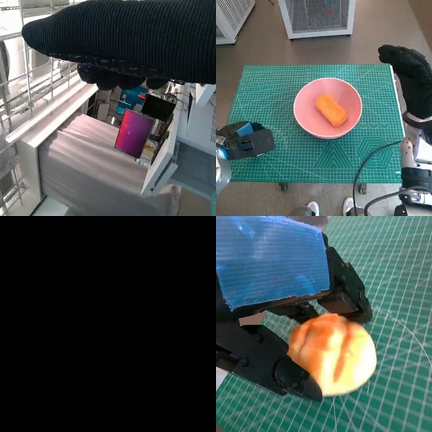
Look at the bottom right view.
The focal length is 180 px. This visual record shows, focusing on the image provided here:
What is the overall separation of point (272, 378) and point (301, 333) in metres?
0.056

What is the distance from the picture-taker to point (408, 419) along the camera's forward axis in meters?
0.129

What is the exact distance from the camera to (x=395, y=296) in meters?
0.188

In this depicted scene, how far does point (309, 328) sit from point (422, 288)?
0.127m

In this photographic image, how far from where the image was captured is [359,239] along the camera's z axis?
0.259 meters

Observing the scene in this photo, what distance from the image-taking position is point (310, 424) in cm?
15.2

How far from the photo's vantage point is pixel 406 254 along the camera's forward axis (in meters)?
0.213

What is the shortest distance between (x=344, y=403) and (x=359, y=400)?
0.53 inches

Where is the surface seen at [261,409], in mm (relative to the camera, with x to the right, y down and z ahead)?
(-62, 85, 174)

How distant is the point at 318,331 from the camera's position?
0.142m

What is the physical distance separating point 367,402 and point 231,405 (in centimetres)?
14.3

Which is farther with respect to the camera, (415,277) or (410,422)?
(415,277)

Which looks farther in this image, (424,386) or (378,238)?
(378,238)

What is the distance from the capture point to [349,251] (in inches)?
9.94

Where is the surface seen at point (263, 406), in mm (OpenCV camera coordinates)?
(-60, 82, 175)

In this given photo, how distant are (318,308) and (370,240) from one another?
0.424 ft

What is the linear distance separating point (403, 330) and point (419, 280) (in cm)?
6.4

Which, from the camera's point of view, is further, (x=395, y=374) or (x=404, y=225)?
(x=404, y=225)

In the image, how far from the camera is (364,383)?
0.503 feet

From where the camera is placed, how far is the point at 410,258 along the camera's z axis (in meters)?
0.207

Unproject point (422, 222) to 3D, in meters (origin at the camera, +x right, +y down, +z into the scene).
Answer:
(0.130, -0.134, 0.231)
